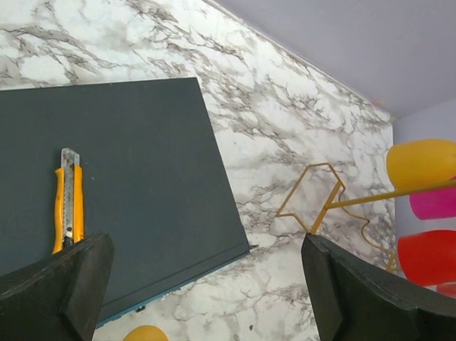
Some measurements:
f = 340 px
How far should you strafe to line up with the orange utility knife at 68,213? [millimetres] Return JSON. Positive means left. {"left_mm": 166}
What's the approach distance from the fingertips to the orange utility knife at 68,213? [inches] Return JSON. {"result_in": 6.0}
